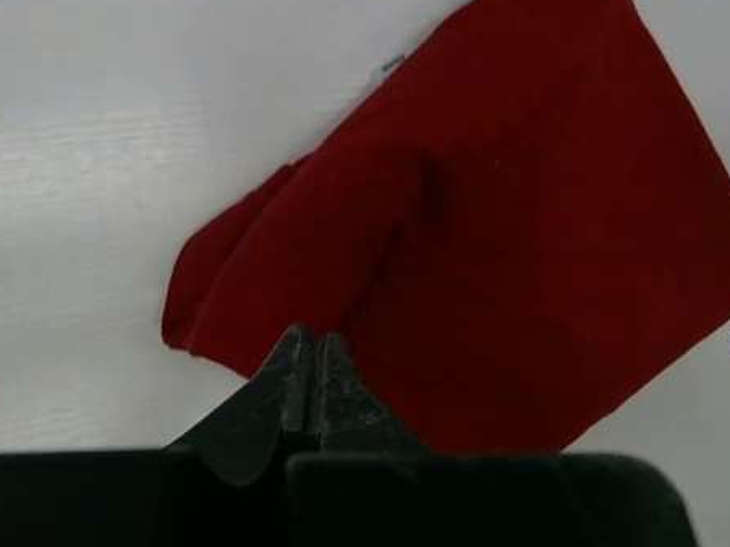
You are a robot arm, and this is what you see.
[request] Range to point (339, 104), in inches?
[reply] 11.6
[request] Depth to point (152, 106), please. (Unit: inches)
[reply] 10.9
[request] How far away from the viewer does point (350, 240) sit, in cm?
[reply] 26.7
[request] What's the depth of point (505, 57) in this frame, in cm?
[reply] 29.5
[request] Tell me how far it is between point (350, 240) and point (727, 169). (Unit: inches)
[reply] 8.6
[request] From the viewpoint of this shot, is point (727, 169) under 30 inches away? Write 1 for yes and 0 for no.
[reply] 1
